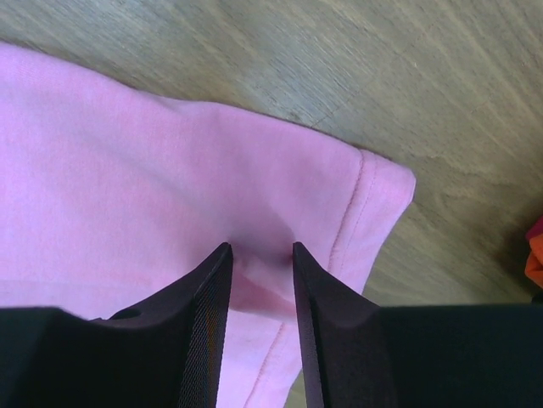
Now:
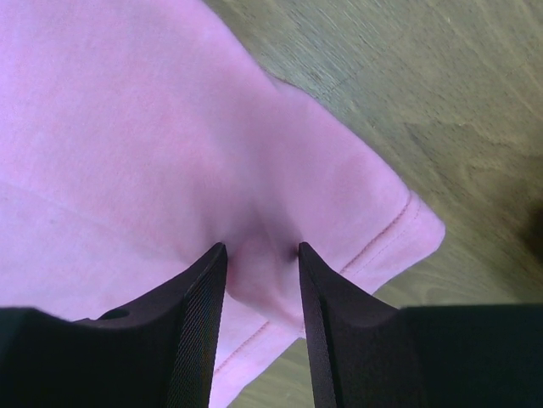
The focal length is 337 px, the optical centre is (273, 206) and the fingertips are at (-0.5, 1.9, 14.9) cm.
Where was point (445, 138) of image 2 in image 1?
[419, 169]
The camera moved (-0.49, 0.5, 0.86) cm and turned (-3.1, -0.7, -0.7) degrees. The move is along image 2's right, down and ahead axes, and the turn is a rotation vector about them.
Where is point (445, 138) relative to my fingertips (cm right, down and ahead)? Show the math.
Match in image 1: (419, 169)
Lens distortion: small
Without the rotation = (419, 169) rotated by (3.1, 0.7, 0.7) degrees = (426, 152)
Parallax in x = 426 - 445 = -19 px
Pixels from centre = 426 - 273 = 153 px
Depth = (focal length * move right - pixels from centre * move ahead) / parallax = (337 * (-0.49) - 153 * 0.86) / (-19) = (-165.13 - 131.58) / (-19) = -296.71 / (-19) = 15.6 cm
Right of the camera = (x - centre x) * depth / focal length = (445 - 273) * 15.6 / 337 = 8.0 cm
Down from the camera = (y - centre y) * depth / focal length = (138 - 206) * 15.6 / 337 = -3.1 cm
From the fingertips = (right, down, depth) - fingertips = (8.0, -3.1, 15.6) - (-0.5, 1.9, 14.9) = (8.5, -5.0, 0.7) cm
If I closed now, would that point be between the fingertips? no
